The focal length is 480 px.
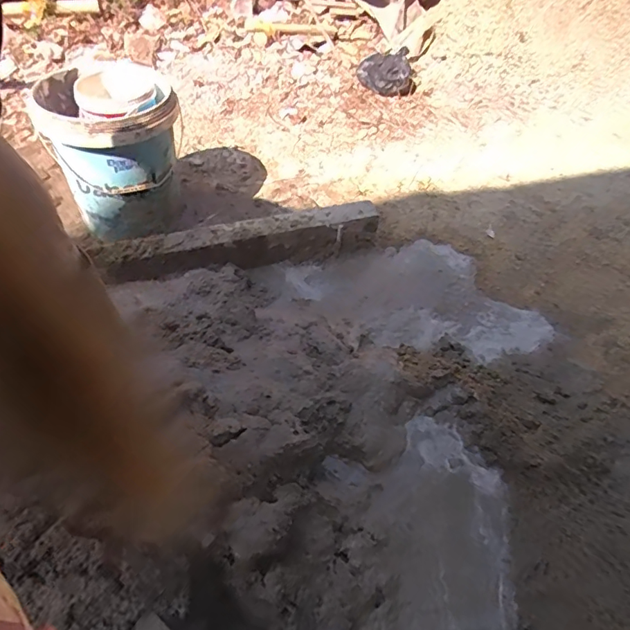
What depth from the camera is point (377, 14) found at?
2.122 m

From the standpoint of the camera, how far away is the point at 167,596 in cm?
64.1

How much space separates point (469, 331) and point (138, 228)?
2.904ft

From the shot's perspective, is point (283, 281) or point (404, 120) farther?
point (404, 120)

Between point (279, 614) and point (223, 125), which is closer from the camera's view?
point (279, 614)

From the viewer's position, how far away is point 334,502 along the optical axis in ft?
2.612

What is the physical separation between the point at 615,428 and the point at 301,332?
72.4 cm

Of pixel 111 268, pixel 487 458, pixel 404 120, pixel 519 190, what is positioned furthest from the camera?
pixel 404 120

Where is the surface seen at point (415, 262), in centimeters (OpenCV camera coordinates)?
(27.9, -14.7, 132.3)

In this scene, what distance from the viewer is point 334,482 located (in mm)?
848

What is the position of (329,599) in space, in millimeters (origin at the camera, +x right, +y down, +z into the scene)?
(23, 430, 722)

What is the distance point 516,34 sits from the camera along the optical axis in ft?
6.584

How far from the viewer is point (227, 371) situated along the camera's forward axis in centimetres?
88.3

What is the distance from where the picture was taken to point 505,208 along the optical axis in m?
1.489

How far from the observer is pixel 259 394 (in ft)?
2.824

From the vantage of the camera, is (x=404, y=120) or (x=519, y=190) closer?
(x=519, y=190)

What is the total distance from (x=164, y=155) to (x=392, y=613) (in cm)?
107.1

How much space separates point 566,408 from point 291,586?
2.414 feet

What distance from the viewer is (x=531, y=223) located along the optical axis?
58.22 inches

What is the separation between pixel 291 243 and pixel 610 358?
84.6 centimetres

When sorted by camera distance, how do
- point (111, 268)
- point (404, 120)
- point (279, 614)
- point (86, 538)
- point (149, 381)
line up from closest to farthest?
point (86, 538), point (279, 614), point (149, 381), point (111, 268), point (404, 120)

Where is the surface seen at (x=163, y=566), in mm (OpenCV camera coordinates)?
(-205, 342, 648)

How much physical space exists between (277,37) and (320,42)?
186 millimetres
